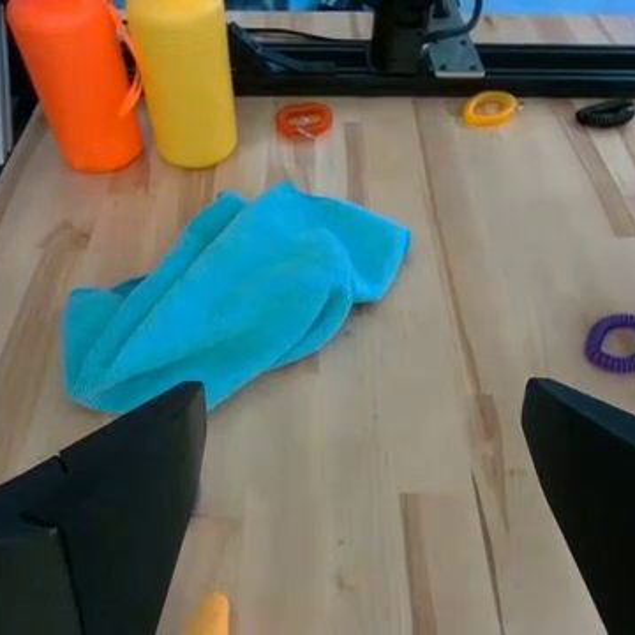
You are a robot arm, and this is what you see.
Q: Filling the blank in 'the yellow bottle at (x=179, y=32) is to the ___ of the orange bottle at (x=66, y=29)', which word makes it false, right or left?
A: left
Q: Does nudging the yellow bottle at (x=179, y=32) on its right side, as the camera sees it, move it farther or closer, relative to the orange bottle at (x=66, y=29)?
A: closer
